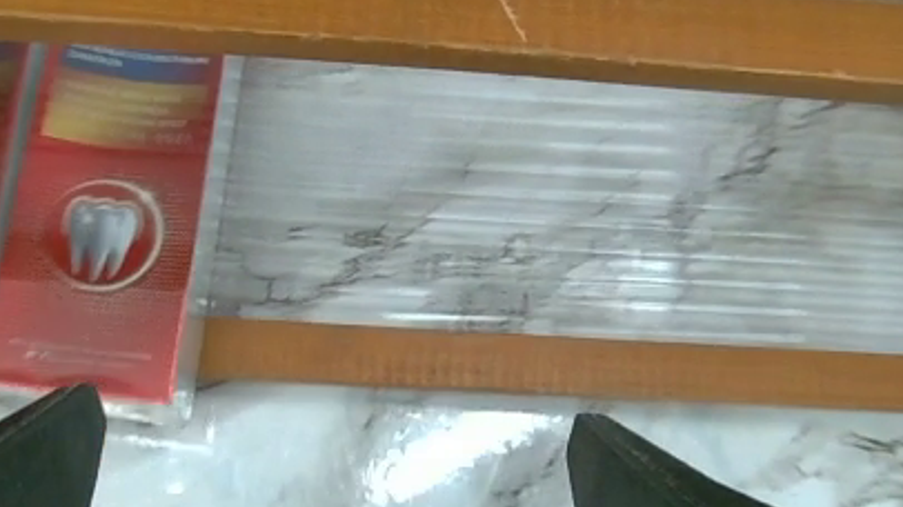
Operator: Could you estimate how far the red toothpaste carton at column 101, row 239 is from the fingertips of the gripper in meters?
Robot: Approximately 0.133 m
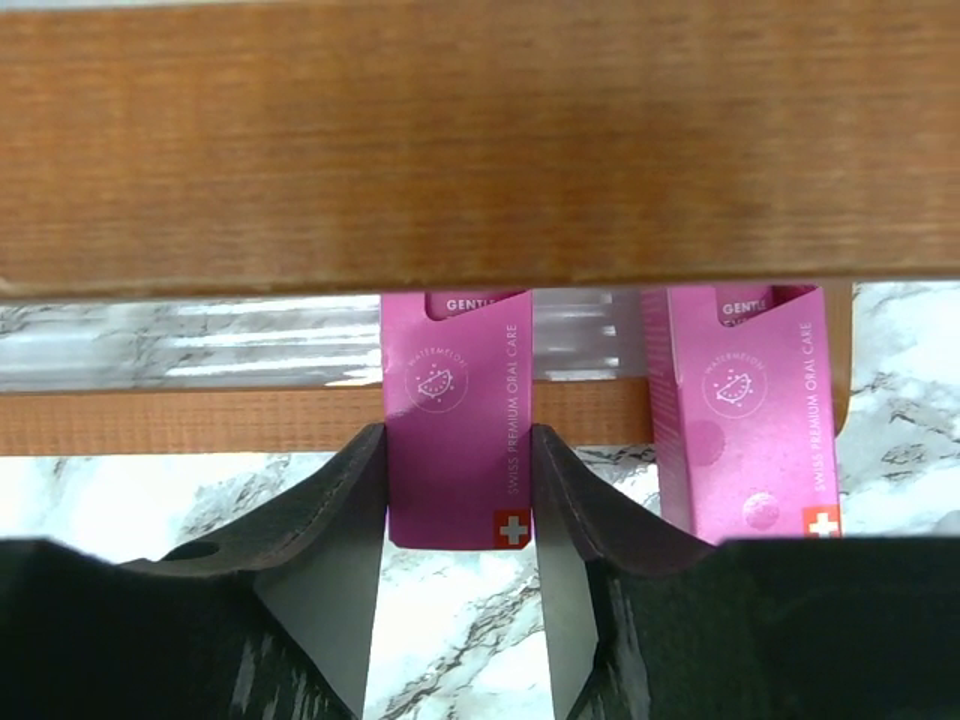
Operator: Could you estimate how far the pink box at column 741, row 401 is from the fingertips of the gripper in meters?
Robot: Approximately 0.069 m
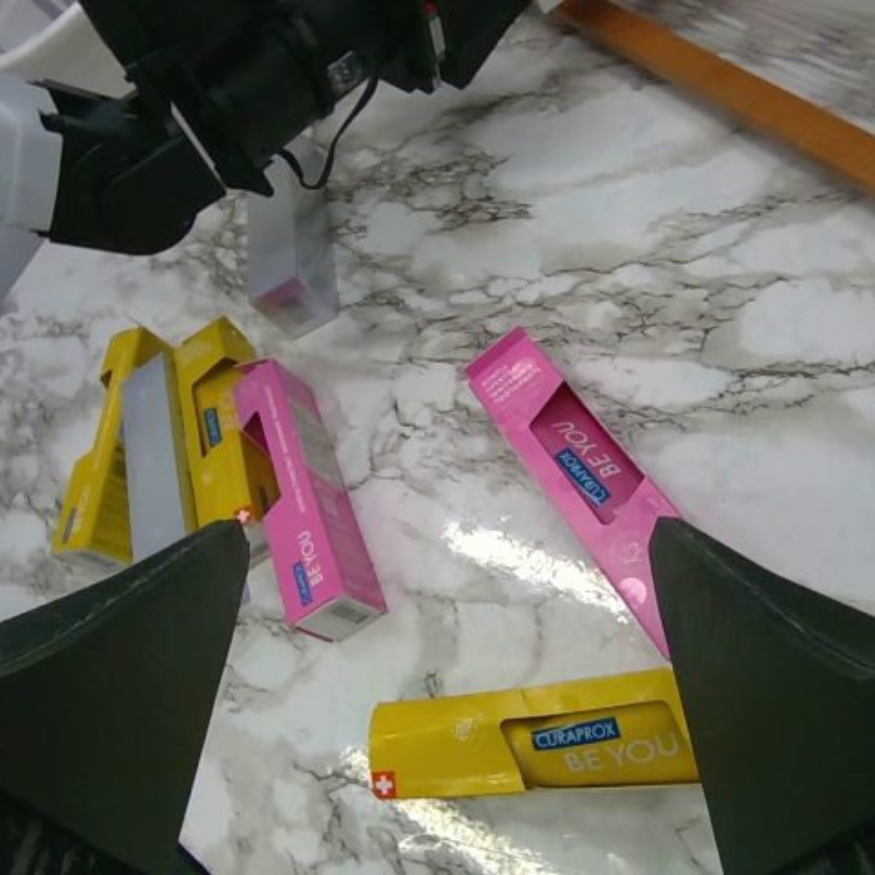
Operator: Could you estimate how far the yellow carton at column 604, row 730 is from the fingertips of the gripper in meters?
Robot: Approximately 0.139 m
